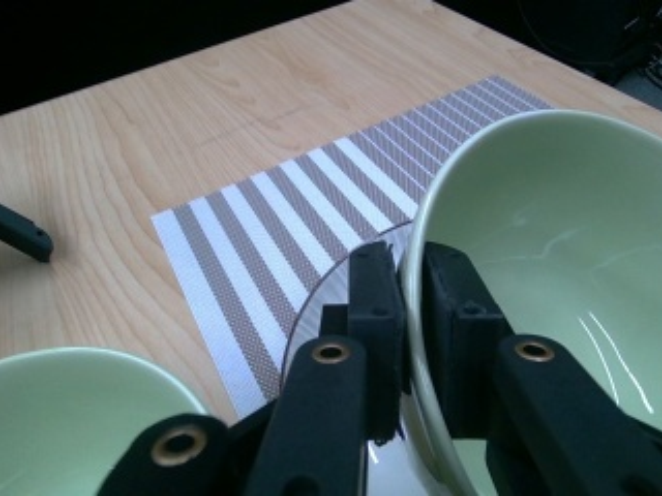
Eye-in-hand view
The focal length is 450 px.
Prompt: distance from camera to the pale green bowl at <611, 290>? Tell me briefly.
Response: Somewhere near 157 mm.

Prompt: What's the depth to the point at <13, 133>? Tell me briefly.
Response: The camera is 397 mm from the point at <13, 133>.

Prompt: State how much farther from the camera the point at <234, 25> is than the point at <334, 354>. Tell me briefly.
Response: It's 894 mm deeper.

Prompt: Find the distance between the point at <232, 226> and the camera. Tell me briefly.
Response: 294 mm from the camera.

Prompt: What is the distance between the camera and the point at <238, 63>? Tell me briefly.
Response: Approximately 436 mm.

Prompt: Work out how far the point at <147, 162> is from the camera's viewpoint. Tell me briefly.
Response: Approximately 350 mm.

